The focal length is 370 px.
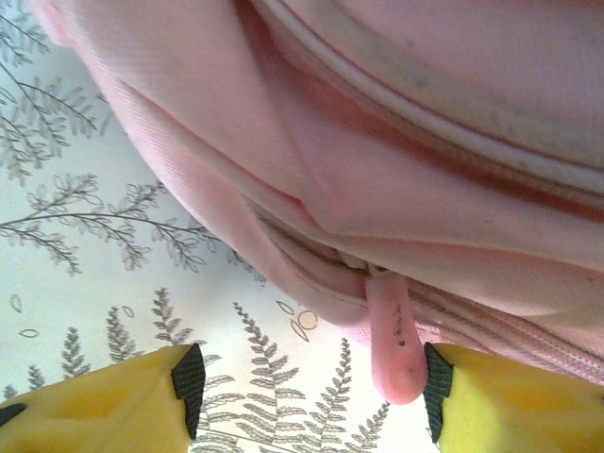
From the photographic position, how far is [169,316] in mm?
139

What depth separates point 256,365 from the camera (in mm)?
140

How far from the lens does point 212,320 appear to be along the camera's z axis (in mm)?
139

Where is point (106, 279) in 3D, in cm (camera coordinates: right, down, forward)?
(-7.6, 2.0, 13.9)

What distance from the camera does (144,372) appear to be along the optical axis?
76 mm

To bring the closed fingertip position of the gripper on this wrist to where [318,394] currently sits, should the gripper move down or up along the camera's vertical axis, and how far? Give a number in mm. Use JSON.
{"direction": "down", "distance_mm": 29}

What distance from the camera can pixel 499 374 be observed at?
73 mm

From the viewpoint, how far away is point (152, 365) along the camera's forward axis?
79mm

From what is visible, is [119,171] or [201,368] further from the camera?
[119,171]

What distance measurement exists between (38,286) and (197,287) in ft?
0.200

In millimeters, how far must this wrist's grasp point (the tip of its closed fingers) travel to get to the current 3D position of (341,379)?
53

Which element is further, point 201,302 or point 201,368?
point 201,302

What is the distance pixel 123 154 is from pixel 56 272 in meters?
0.052

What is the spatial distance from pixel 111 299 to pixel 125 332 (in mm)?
14

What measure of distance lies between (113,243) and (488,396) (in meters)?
0.131

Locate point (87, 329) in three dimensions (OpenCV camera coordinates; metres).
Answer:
(-0.083, 0.039, 0.139)

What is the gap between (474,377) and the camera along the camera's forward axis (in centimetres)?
7.1

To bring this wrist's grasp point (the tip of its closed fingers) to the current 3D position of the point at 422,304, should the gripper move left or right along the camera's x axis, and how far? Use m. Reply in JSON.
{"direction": "right", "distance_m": 0.038}

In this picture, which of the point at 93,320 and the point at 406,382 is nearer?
the point at 406,382

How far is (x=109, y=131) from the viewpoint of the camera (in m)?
0.137

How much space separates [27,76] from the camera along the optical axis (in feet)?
0.449

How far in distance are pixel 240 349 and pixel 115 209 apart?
7.1cm

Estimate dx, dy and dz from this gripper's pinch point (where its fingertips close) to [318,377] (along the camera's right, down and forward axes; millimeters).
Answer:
(3, 23, 46)

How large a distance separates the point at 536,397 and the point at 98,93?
16.2 centimetres

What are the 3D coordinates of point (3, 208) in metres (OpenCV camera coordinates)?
(-0.114, -0.007, 0.138)
